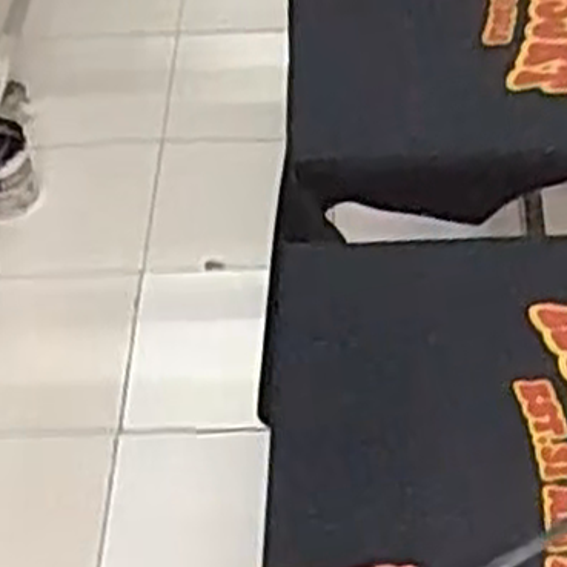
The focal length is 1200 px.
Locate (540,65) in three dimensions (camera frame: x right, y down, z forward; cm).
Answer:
(19.2, -16.4, 89.3)

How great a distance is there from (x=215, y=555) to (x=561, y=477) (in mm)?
1297

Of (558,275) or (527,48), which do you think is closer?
(558,275)

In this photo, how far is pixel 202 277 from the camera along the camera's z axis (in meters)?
2.04

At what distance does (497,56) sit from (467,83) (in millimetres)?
37

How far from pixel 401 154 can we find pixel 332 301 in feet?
0.46

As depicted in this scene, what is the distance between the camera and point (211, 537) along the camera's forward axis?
6.191 feet

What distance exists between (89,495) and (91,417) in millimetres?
127

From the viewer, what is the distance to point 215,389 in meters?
1.92

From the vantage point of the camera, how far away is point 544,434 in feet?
2.19

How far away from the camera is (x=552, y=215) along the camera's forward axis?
2.843 ft

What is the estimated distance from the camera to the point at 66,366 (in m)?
2.05

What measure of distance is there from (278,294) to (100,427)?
3.953ft

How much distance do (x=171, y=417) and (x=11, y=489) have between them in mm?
278

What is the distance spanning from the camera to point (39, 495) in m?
1.94

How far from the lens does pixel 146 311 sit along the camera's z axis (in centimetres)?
203.9

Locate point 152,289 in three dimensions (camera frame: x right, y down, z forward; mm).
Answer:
(-220, 12, 2067)

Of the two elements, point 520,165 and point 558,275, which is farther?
point 520,165

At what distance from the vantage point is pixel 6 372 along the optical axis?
2.07m

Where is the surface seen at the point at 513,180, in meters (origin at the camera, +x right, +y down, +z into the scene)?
(0.170, -0.076, 0.877)
